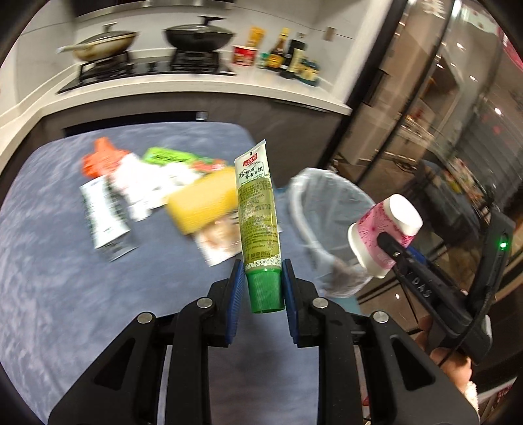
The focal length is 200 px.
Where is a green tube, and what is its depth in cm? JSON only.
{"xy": [258, 209], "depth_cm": 12.9}
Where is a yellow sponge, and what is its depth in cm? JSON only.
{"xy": [203, 203], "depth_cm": 25.0}
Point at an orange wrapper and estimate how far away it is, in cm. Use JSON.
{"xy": [101, 157], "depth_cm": 25.8}
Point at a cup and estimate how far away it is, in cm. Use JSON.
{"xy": [371, 237], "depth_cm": 21.2}
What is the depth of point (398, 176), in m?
2.58
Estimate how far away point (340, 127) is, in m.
0.92
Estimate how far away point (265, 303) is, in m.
0.10
